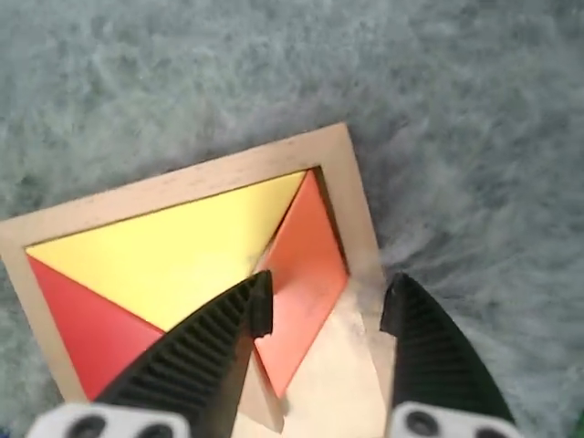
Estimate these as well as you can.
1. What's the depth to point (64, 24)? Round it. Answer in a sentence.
The camera sees point (64, 24) at a depth of 13 cm.
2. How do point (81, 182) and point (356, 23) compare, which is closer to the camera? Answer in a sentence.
Comparing point (81, 182) and point (356, 23), the smaller distance from the camera belongs to point (356, 23).
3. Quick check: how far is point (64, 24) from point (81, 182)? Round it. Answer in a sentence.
The distance separating point (64, 24) and point (81, 182) is roughly 5 cm.
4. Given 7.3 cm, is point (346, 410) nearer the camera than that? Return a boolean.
false
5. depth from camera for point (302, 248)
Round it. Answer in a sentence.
In camera coordinates, point (302, 248) has a depth of 12 cm.
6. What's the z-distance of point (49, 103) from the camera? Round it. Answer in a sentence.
From the look of it, point (49, 103) is 13 cm from the camera.
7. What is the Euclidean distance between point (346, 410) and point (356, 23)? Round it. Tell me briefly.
Straight-line distance, point (346, 410) to point (356, 23): 12 cm.
